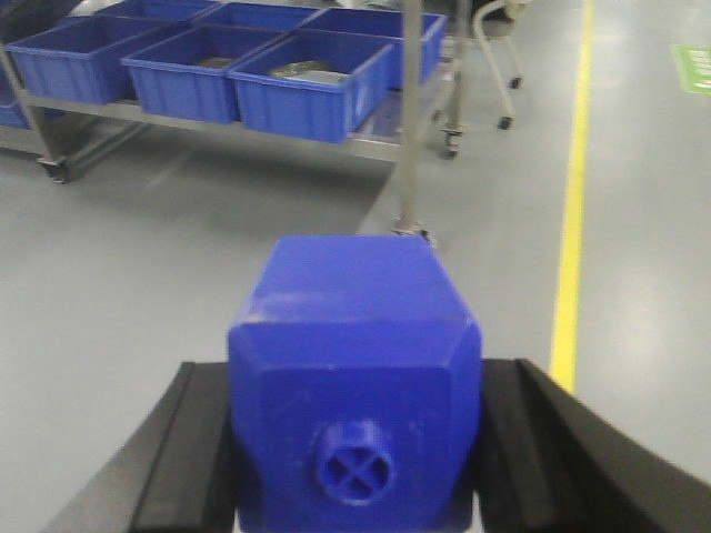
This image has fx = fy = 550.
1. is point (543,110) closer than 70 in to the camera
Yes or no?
no
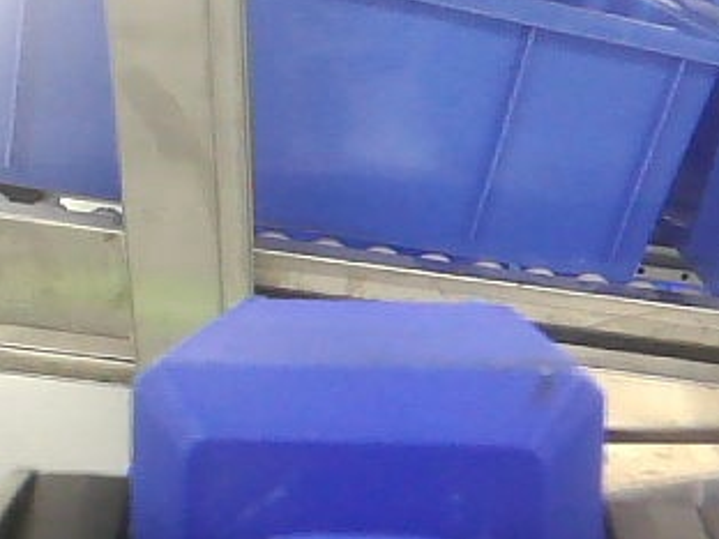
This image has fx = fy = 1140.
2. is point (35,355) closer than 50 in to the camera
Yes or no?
yes
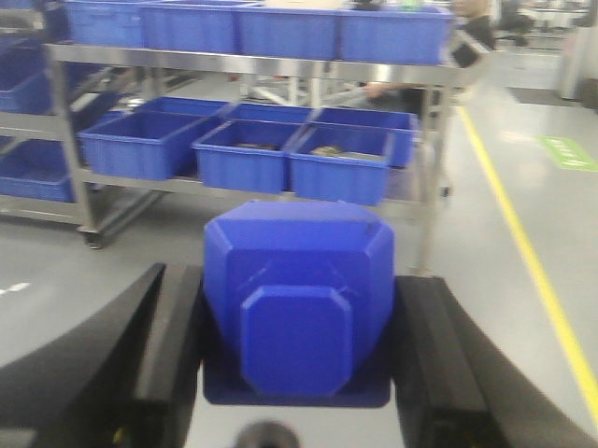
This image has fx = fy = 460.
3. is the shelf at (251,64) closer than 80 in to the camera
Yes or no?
yes
